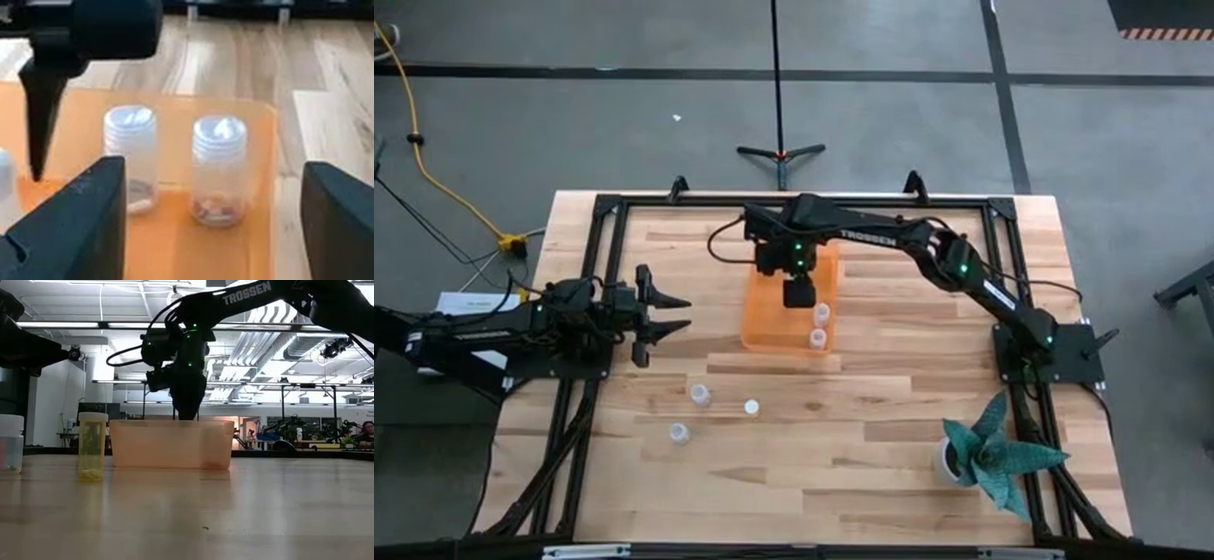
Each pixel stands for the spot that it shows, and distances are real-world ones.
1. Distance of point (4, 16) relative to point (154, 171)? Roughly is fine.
~0.15 m.
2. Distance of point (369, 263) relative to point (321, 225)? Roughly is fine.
~0.02 m.
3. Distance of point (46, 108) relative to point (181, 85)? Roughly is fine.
~0.27 m.
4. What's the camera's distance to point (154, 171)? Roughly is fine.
~0.40 m.
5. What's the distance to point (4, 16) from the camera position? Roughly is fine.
~0.29 m.
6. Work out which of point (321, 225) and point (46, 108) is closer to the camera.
Point (321, 225).
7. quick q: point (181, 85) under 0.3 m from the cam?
Nope.
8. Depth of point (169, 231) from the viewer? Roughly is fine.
~0.38 m.
